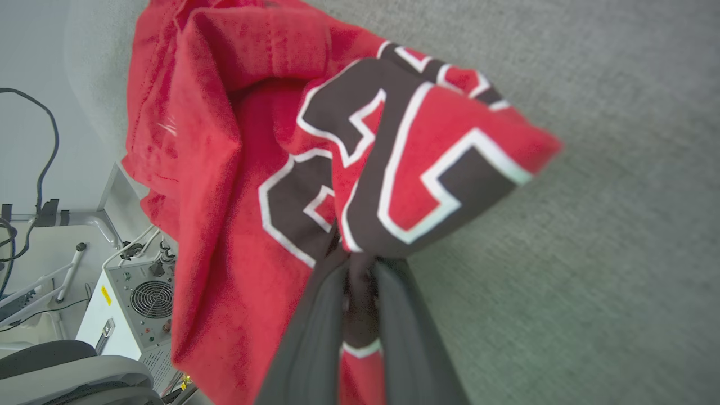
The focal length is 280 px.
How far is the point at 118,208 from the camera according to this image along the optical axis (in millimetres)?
1046

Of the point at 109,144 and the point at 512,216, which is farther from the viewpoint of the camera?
the point at 109,144

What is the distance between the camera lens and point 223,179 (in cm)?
10.2

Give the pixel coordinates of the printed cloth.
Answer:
[404, 169]

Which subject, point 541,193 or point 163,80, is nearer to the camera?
point 541,193

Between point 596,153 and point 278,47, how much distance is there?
115mm

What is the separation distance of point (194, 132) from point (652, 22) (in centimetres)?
16.0

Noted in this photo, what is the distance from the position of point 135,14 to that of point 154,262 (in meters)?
0.798

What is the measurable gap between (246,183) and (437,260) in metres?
0.081

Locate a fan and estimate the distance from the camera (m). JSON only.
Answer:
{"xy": [135, 303], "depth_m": 0.689}

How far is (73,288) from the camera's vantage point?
119.2 centimetres

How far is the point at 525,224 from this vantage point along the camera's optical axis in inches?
3.66

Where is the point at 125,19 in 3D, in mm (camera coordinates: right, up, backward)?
(-209, 162, -235)

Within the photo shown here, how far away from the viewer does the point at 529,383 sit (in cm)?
9.4

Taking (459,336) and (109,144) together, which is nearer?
(459,336)

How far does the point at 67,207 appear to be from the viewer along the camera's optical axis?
35.98 inches

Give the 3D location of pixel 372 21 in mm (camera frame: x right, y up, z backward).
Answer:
(6, 79, -120)

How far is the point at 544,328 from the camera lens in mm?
91

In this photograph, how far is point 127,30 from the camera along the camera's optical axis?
0.231m
